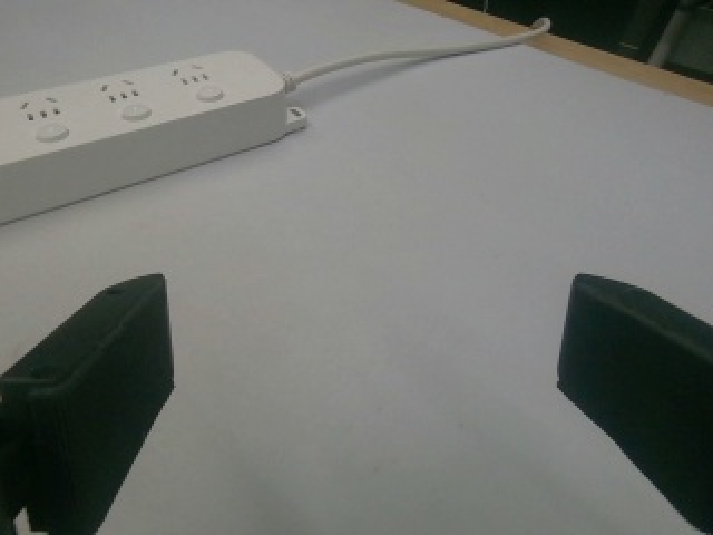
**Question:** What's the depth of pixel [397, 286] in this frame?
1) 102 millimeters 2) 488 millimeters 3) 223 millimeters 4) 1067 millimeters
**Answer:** 3

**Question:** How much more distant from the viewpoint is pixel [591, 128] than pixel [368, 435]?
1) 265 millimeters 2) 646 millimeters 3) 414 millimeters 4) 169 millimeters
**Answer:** 4

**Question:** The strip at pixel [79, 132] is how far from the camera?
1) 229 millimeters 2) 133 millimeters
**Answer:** 1

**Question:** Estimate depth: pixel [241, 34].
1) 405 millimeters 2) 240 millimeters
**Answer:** 1

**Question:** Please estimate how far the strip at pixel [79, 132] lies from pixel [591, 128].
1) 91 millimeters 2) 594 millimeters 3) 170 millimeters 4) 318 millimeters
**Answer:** 4

